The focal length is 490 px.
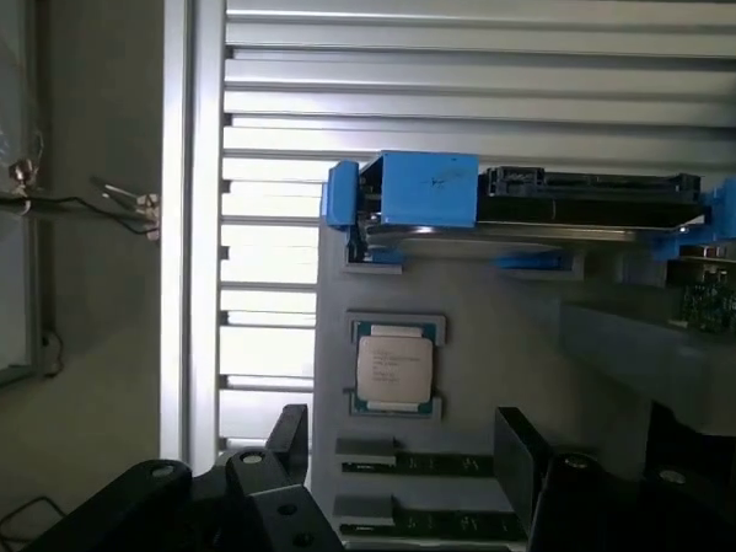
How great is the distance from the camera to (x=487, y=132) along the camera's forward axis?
11.38 inches

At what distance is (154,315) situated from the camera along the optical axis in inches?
43.92

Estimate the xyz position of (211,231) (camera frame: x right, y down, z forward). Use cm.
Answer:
(-9.5, -2.7, 29.3)

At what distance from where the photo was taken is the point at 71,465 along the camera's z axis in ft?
3.75

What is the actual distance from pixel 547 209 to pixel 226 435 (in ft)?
0.79

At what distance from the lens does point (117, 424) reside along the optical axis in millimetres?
1131

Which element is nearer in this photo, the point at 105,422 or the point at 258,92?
the point at 258,92

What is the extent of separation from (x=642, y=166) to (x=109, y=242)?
1.12m

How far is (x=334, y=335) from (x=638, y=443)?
19.1 cm

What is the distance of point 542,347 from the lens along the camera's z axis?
28.7cm

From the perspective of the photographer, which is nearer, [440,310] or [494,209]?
[494,209]

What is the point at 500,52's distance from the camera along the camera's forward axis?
28.7 centimetres

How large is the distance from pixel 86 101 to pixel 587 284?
1.18 metres

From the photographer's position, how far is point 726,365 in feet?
0.50

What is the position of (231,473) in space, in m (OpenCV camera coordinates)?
(-0.027, 0.039, 0.095)

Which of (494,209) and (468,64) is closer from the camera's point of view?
(494,209)

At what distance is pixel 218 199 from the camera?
0.29 m

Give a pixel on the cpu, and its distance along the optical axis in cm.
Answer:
(395, 368), 27.4 cm
